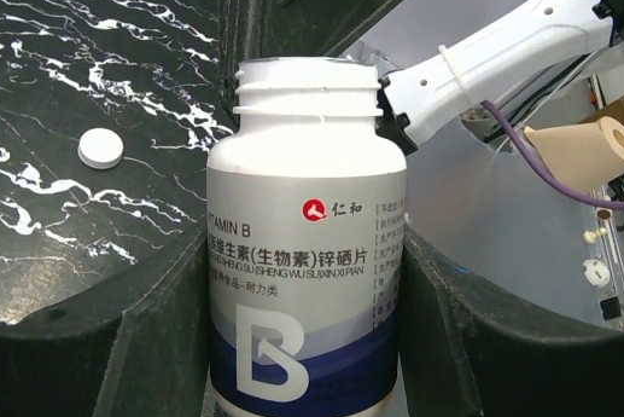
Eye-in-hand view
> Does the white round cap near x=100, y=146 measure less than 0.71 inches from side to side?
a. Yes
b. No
b. No
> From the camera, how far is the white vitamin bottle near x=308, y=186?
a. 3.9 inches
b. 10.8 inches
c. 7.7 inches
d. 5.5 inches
a. 3.9 inches
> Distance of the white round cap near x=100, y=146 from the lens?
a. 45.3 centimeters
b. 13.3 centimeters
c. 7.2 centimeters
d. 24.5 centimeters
a. 45.3 centimeters
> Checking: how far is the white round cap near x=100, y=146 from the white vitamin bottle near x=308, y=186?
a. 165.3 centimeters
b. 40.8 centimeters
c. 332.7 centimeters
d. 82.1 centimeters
b. 40.8 centimeters
